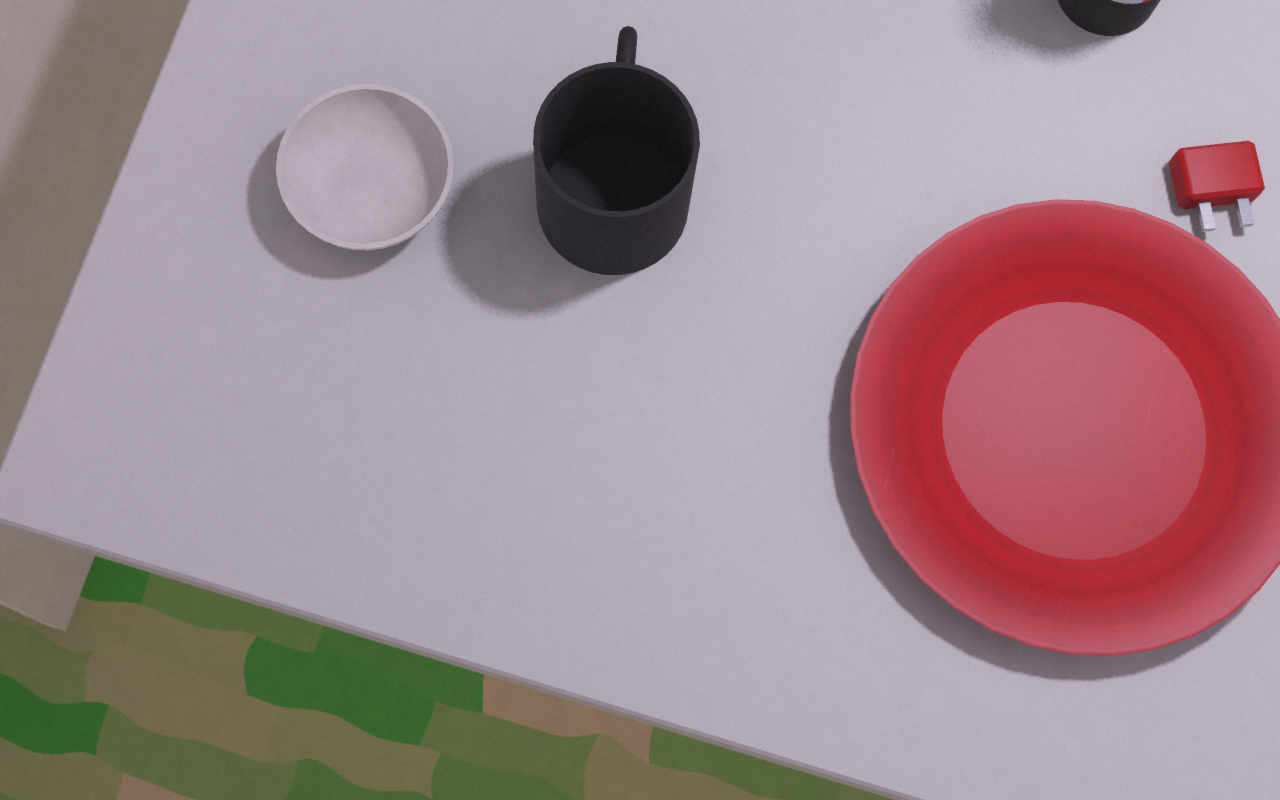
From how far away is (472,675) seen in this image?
171.3cm

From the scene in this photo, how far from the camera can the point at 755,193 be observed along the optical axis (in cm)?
99.8

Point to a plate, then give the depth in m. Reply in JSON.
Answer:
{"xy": [1075, 426], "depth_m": 0.965}

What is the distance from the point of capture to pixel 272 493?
3.098ft

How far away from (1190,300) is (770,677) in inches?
12.25

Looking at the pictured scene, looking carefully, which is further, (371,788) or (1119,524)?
(371,788)

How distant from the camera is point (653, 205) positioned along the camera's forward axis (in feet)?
2.943

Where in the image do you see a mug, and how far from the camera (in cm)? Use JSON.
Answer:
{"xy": [615, 164], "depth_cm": 99.5}

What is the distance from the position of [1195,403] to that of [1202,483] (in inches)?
1.76

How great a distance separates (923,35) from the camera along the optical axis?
3.367ft

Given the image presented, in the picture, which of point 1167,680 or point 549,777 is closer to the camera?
point 1167,680

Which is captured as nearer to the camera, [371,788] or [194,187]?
[194,187]

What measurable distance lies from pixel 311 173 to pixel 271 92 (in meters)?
0.058

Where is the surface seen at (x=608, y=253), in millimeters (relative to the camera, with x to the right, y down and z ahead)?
(-17, -78, 948)

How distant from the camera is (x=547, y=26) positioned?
101.9 centimetres

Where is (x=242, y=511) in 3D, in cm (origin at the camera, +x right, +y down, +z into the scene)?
(-21.0, 5.9, 94.1)

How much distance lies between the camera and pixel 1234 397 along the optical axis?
0.967 meters

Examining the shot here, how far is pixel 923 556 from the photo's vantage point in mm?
928

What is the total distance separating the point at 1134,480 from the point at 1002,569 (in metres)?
0.091
